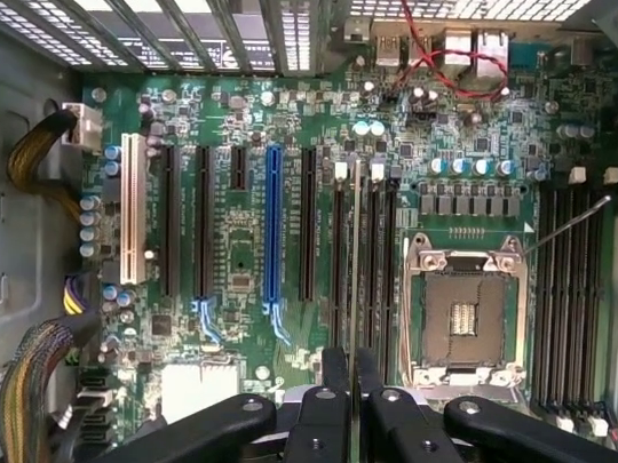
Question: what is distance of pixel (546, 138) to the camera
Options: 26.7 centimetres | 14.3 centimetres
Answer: 26.7 centimetres

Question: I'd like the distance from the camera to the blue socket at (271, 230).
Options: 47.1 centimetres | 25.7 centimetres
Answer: 25.7 centimetres

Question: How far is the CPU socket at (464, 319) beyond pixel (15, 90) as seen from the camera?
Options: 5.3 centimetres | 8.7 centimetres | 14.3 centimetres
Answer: 5.3 centimetres

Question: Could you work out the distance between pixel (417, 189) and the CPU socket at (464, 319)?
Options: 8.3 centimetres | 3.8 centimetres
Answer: 8.3 centimetres

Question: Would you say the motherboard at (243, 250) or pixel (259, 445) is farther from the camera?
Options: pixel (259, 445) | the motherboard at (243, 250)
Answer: the motherboard at (243, 250)

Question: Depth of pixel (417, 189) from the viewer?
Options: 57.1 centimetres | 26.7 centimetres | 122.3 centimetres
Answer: 26.7 centimetres

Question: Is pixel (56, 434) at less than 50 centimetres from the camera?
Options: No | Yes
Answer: Yes

